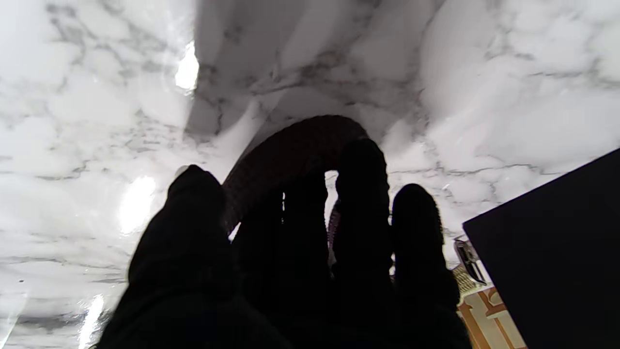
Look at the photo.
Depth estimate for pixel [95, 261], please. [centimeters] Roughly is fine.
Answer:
Looks like 20 centimeters.
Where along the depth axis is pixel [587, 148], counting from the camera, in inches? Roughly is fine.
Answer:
7 inches.
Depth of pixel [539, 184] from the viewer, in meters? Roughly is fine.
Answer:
0.19 meters from the camera.
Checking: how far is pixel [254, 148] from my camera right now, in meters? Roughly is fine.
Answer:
About 0.13 meters from the camera.
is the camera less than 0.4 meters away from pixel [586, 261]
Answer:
yes
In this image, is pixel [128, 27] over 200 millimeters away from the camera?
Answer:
no
